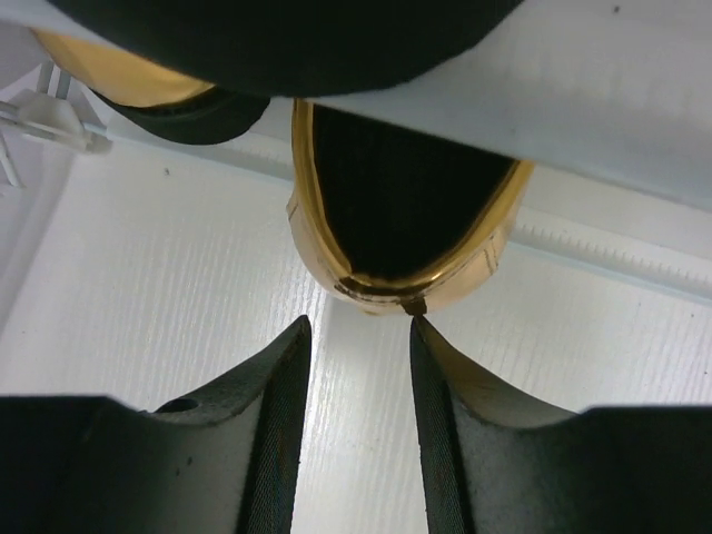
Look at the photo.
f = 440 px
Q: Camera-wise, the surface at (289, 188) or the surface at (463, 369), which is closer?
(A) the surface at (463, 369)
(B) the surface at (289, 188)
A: (A) the surface at (463, 369)
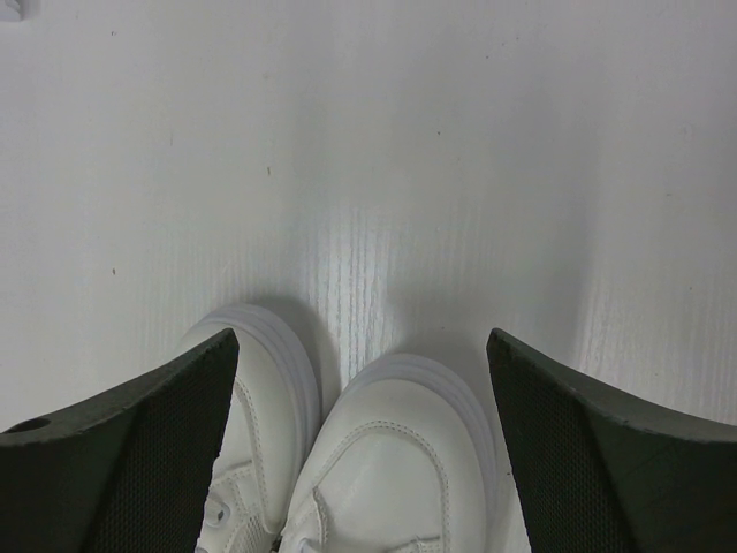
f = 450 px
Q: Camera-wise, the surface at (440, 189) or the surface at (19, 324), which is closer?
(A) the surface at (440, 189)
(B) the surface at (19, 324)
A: (A) the surface at (440, 189)
